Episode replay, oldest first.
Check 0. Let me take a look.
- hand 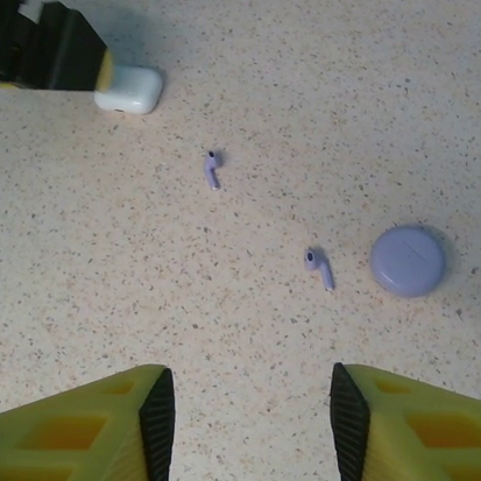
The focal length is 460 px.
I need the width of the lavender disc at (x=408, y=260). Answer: roughly 4.9cm
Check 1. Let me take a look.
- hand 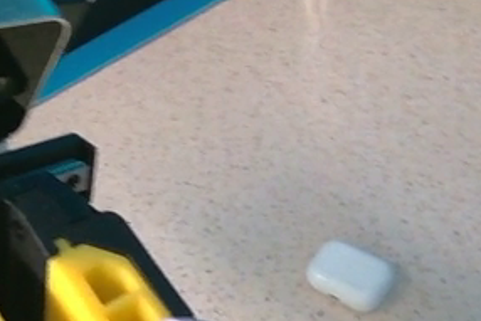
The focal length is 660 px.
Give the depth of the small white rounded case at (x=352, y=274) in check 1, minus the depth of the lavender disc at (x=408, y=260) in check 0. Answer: 17.3cm
